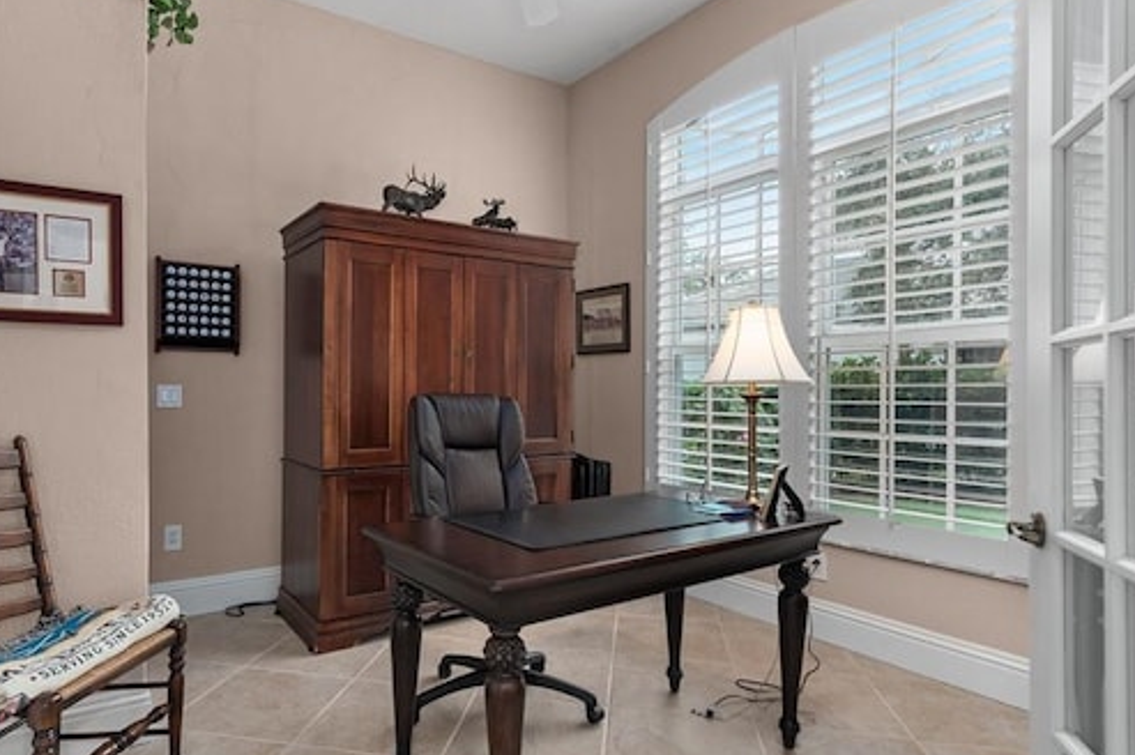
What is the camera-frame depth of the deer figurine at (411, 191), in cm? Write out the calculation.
Edge pixels: (382, 192), (446, 192)
Real span across the line of sight ≈ 32.2 cm
Span in pixels = 446 - 382 = 64 px
Focal length ≈ 680 px
Distance from the camera = focal length * real span / span in pixels = 680 * 32.2 / 64 = 342.1 cm
